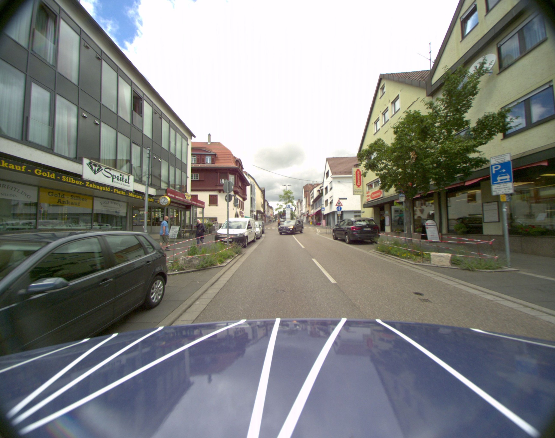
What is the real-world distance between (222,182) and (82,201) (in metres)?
20.4

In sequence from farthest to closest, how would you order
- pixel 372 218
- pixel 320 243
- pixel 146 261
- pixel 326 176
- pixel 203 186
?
pixel 326 176 > pixel 203 186 > pixel 372 218 > pixel 320 243 > pixel 146 261

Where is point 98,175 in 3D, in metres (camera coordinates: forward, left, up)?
(9.37, 8.67, 2.22)

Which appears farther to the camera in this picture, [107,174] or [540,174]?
[107,174]

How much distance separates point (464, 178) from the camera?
23.4ft

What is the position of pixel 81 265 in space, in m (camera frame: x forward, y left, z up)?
(2.46, 2.48, -0.55)

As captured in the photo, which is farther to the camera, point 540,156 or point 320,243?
point 320,243

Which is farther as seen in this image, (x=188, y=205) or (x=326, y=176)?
(x=326, y=176)

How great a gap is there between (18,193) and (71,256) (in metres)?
9.25

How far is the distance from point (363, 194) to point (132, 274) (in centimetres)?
2186

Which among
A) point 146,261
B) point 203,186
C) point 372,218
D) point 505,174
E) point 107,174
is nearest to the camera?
point 146,261

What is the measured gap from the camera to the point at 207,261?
6.70 m

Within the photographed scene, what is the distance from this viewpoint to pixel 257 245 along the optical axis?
13.5 meters

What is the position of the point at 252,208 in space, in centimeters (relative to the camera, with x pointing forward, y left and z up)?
(4597, 604, 290)

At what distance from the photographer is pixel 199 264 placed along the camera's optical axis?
21.4 feet

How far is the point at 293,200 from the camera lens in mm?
34939

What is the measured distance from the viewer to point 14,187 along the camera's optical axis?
729cm

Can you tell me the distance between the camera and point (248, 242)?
12095 millimetres

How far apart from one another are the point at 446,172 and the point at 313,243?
29.6 ft

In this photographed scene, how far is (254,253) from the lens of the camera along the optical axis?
32.4 feet

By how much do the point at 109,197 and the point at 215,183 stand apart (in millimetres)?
19520

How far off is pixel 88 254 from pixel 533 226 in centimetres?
1283

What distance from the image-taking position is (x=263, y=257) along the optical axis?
898 cm
